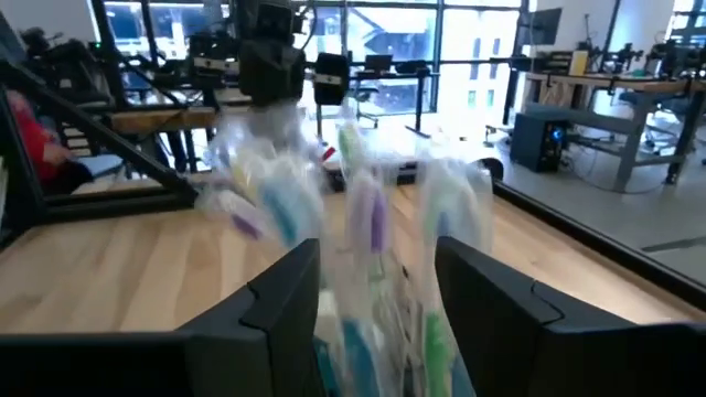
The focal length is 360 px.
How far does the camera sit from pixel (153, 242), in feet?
approximately 1.5 feet

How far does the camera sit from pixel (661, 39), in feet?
approximately 10.8 feet

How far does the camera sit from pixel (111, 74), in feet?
approximately 4.9 feet

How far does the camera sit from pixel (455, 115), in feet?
approximately 15.5 feet

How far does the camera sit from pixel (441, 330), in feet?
approximately 0.5 feet

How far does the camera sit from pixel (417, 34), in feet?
approximately 14.6 feet

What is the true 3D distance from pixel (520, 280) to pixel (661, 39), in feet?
approximately 14.9 feet

